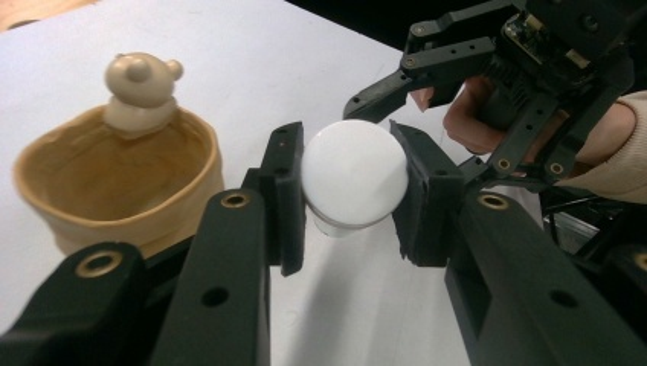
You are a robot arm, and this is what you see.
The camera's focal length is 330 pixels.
Find how much deeper point (373, 131) is than point (222, 220) in this image. (in centimetres)
2.9 centimetres
Find how much deeper point (260, 93) is than point (341, 240) in this image. (in centimetres)
8.4 centimetres
Find how much deeper point (247, 148) is than point (565, 263) in this image. (in centimetres)
20.4 centimetres
Quick one: depth of point (327, 279) in centimetres?
20.9 centimetres
